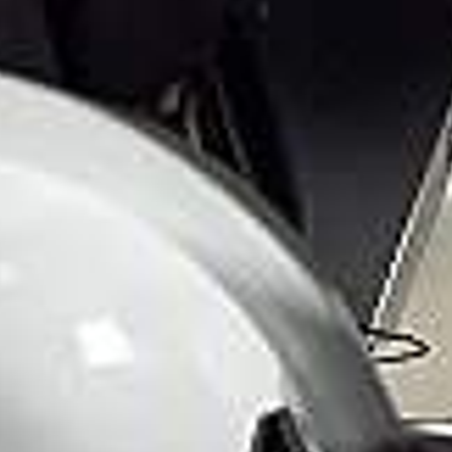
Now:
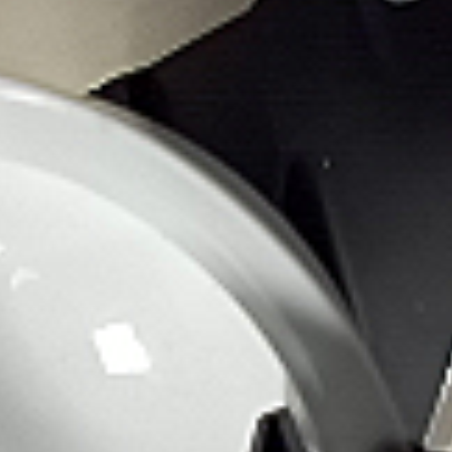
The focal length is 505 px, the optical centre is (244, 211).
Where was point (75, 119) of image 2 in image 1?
moved
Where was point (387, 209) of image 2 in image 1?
[336, 63]
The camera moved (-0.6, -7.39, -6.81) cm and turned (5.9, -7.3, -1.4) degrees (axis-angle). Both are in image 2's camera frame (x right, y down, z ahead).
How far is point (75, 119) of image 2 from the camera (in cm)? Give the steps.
Same point in image 1: it moved, so can't triangulate
Depth ≈ 13.5 cm
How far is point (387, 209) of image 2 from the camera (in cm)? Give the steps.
Same point in image 1: (336, 63)
Lens distortion: small
Without the rotation = (336, 63) rotated by (-5.9, 7.3, 1.4) degrees = (404, 117)
Parallax in y = 117 − 209 = -92 px
Pixels from centre = 117 − 211 = -94 px
Depth = (focal length × move down − pixels from centre × move ahead) / parallax = (505 × (-7.39) − (-94) × (-6.81)) / (-92) = (-3731.95 − 640.14) / (-92) = -4372.09 / (-92) = 47.5 cm
